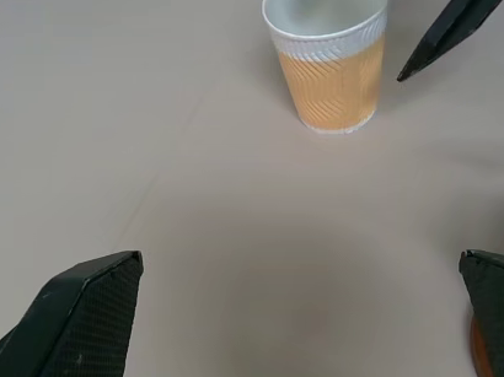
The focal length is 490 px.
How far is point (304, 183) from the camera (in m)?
0.312
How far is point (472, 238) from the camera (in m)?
0.262
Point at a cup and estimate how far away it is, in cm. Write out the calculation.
Position in the image: (327, 62)
Opposite edges: (281, 65), (384, 30)
Span in the image = √((384 − 281)² + (65 − 30)²) = 109 px
True span ≈ 6.0 cm
Depth = focal length × true span ÷ span in the image = 490 × 6.0 ÷ 109 = 27.0 cm
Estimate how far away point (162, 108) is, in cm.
38.3
